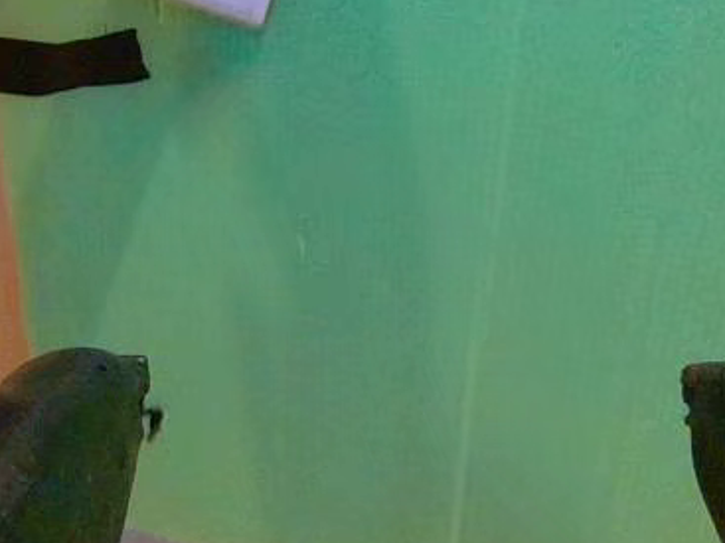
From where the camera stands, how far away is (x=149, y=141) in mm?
251

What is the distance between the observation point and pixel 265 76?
22.9 centimetres

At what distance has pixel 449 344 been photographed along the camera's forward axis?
0.787 feet

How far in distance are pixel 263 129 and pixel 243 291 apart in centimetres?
5.5

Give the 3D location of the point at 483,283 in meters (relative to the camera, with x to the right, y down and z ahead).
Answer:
(0.034, 0.003, 0.229)

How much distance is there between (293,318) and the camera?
10.10 inches

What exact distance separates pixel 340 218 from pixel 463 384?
0.205 feet

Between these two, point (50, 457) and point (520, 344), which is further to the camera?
point (520, 344)

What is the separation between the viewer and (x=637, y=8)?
0.625ft

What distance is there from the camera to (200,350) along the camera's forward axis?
27.5 centimetres

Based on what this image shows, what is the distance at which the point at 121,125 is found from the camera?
0.253 m

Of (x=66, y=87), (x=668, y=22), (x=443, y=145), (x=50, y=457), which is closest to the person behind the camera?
(x=50, y=457)

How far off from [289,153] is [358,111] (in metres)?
0.026

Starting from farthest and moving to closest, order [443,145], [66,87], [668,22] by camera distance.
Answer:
[66,87]
[443,145]
[668,22]

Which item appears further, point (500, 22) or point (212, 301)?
point (212, 301)

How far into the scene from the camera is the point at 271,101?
0.758 ft

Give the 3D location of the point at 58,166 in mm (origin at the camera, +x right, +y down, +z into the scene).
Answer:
(-102, -35, 269)

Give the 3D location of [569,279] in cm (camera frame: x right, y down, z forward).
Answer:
(5.7, 0.2, 22.0)

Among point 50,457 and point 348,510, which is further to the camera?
point 348,510

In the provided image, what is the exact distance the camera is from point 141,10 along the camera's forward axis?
235 mm

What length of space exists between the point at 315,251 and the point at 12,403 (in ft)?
0.564

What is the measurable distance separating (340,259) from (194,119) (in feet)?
0.200

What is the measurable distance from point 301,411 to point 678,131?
0.147m
